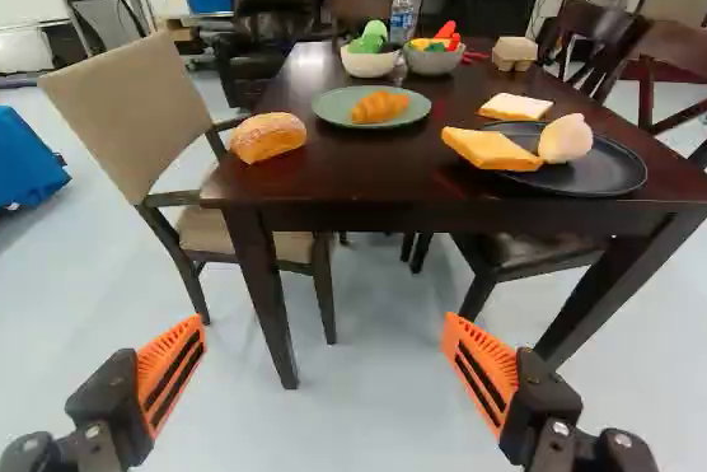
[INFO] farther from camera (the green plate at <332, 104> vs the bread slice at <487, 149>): The green plate
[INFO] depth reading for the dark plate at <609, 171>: 44cm
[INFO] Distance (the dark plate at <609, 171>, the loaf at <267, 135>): 52cm
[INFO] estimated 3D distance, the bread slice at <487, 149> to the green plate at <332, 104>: 37cm
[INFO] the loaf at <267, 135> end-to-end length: 13cm
